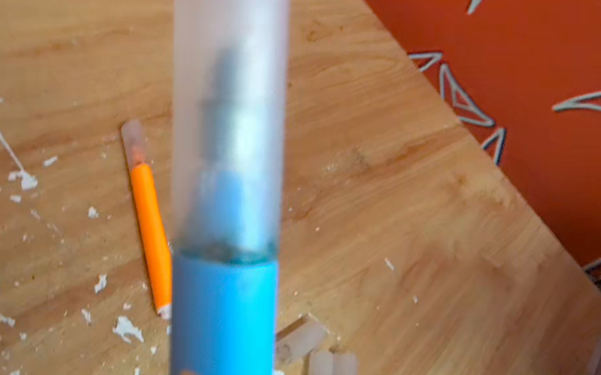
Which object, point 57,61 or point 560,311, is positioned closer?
point 57,61

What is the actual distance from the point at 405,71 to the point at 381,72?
0.173 feet

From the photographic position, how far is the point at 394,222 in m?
0.441

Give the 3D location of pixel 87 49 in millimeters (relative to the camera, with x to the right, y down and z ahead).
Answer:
(-170, -103, 324)

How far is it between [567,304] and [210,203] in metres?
0.575

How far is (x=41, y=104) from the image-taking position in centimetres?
27.6

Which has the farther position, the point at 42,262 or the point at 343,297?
the point at 343,297

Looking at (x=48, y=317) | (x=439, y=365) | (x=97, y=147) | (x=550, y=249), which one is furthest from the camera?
(x=550, y=249)

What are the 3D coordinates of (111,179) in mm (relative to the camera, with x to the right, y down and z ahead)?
(-129, -5, 281)

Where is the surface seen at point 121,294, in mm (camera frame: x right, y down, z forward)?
(-108, 60, 248)

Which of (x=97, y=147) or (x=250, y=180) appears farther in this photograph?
(x=97, y=147)

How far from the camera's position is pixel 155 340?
0.248 m

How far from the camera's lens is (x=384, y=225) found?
0.432 metres

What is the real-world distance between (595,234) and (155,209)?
61.6 centimetres

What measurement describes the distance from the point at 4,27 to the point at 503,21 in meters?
0.615

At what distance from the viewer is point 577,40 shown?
0.628 m

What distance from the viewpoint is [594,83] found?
2.069 feet

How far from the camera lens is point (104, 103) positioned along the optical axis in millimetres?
309

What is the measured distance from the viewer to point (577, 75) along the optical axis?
63.7cm

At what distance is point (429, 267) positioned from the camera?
438 millimetres

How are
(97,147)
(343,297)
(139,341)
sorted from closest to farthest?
(139,341) < (97,147) < (343,297)

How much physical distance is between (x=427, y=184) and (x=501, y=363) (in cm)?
17.1

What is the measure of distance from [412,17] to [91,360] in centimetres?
66.4
